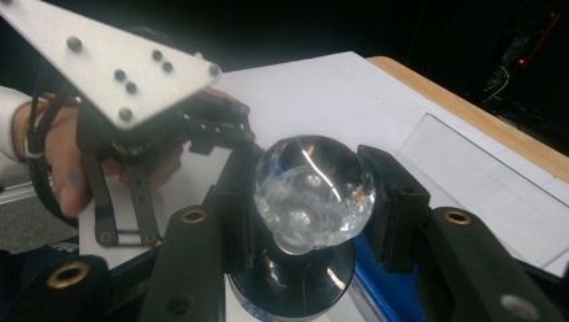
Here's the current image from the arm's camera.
Operator: Distance of the spot at pixel (238, 193) from the lens in centimetres?
Robot: I'd estimate 7.4cm.
Operator: The spot at pixel (493, 23) or the spot at pixel (83, 219), farther from camera?
Robot: The spot at pixel (493, 23) is further.
Operator: Can you see whether the spot at pixel (389, 31) or the spot at pixel (432, 246) is farther from the camera?
Robot: The spot at pixel (389, 31) is farther.
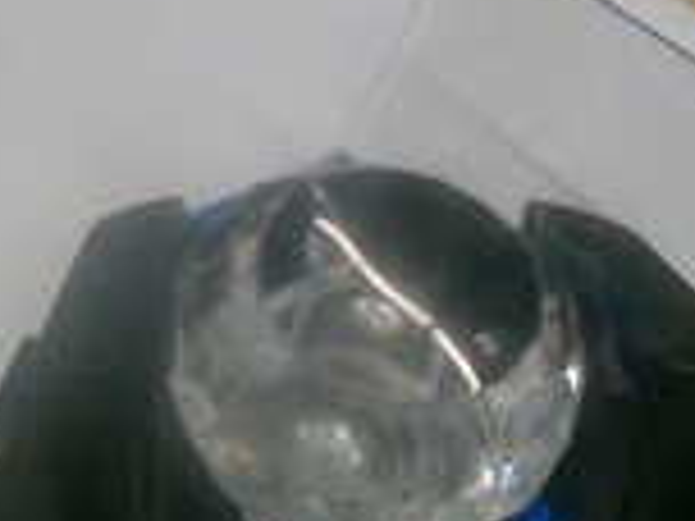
Operator: Distance of the spot at pixel (518, 335) from the lens in centimetres?
Robot: I'd estimate 8.2cm.
Operator: The spot at pixel (660, 15) or the spot at pixel (656, 473), farther from camera?
Robot: The spot at pixel (660, 15) is further.
Operator: Can you see whether the spot at pixel (404, 482) or the spot at pixel (619, 116) is farther from the camera?
Robot: The spot at pixel (619, 116) is farther.
